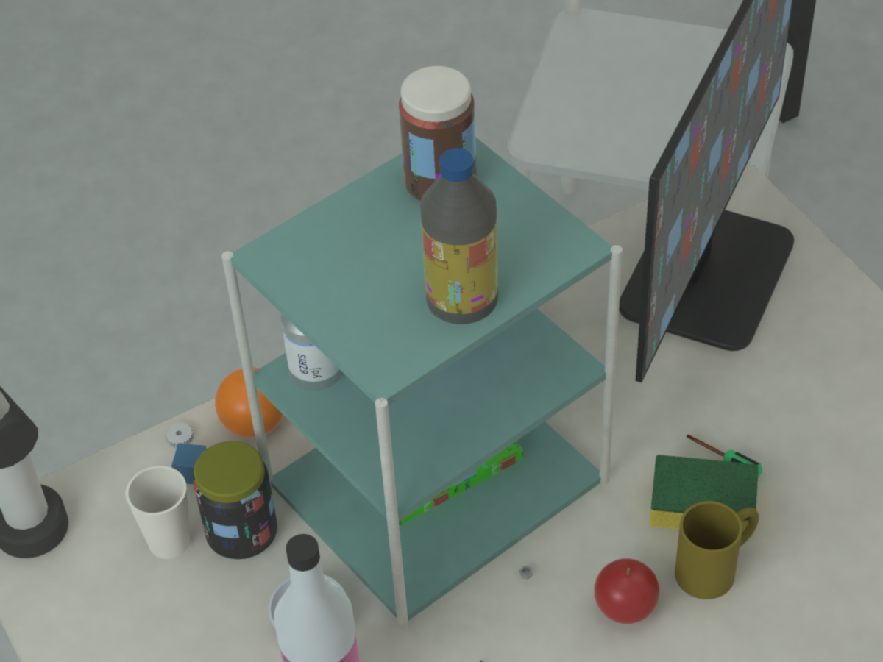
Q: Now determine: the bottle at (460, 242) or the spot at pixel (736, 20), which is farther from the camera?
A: the spot at pixel (736, 20)
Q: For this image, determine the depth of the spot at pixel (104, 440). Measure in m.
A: 3.30 meters
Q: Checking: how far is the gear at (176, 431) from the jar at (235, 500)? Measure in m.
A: 0.22 meters
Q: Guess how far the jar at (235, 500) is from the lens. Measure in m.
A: 1.93 meters
